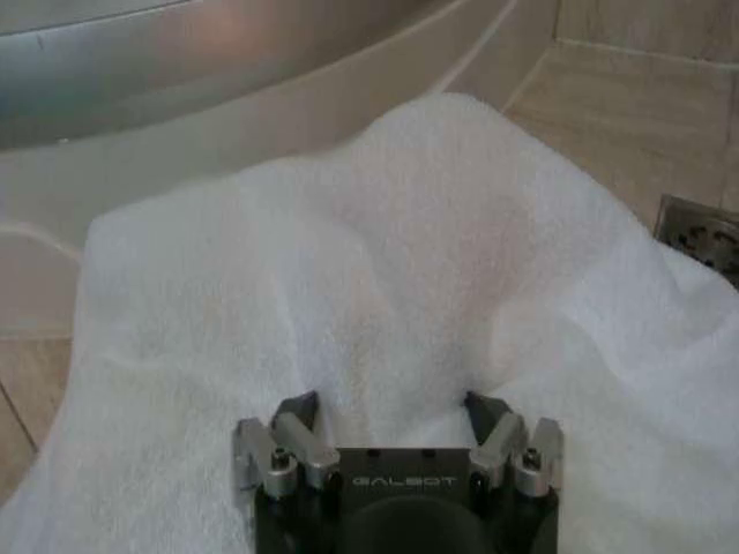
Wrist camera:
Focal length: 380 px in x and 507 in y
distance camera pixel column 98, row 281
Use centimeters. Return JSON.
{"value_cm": 26.1}
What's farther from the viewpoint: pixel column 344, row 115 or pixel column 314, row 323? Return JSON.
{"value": "pixel column 344, row 115"}
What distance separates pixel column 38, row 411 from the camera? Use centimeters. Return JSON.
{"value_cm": 34.3}
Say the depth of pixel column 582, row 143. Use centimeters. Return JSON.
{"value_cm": 53.4}
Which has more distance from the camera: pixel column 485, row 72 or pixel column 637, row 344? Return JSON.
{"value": "pixel column 485, row 72"}
